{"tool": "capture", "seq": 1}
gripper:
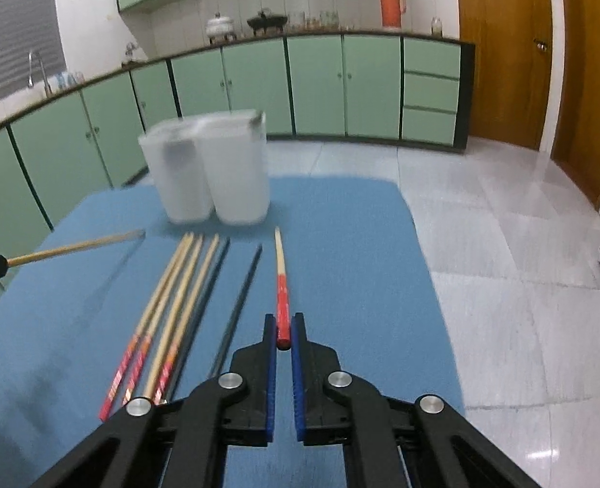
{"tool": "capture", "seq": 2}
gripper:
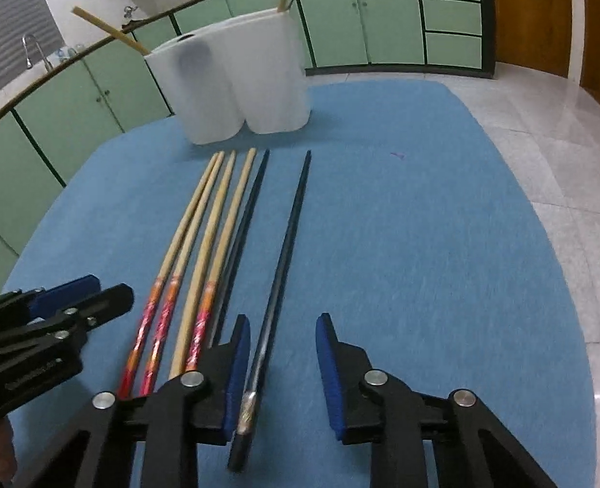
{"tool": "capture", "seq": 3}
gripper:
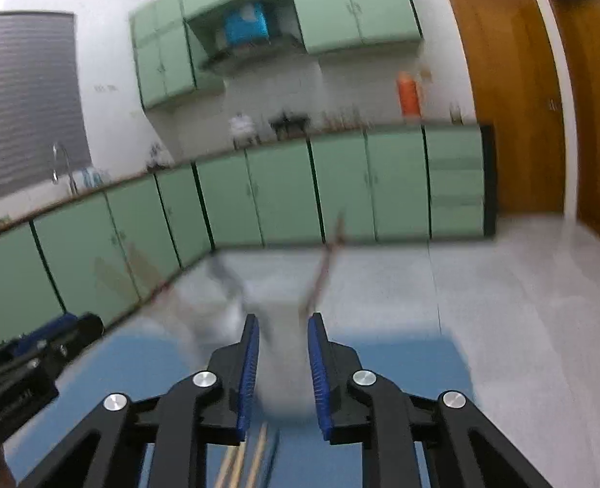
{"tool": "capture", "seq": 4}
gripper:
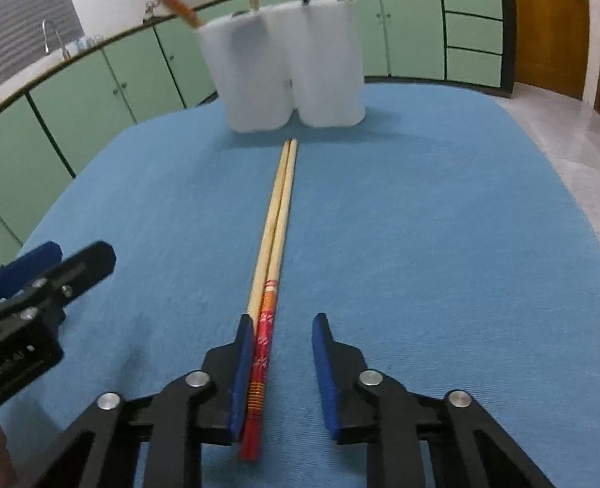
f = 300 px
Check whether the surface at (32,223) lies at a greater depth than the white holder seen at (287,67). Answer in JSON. {"estimate": true}
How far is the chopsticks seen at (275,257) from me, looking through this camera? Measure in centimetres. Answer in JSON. {"estimate_cm": 17}
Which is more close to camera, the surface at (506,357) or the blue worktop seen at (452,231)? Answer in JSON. {"estimate": "surface at (506,357)"}
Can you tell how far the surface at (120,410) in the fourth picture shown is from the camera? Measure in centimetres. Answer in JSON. {"estimate_cm": 6}
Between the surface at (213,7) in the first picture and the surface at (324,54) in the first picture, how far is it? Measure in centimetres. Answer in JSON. {"estimate_cm": 126}
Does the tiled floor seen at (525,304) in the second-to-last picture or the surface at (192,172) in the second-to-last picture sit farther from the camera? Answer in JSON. {"estimate": "surface at (192,172) in the second-to-last picture"}
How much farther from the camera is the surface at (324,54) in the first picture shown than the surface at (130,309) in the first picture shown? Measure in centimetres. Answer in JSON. {"estimate_cm": 132}
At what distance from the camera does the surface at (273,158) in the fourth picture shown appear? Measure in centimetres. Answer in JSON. {"estimate_cm": 25}
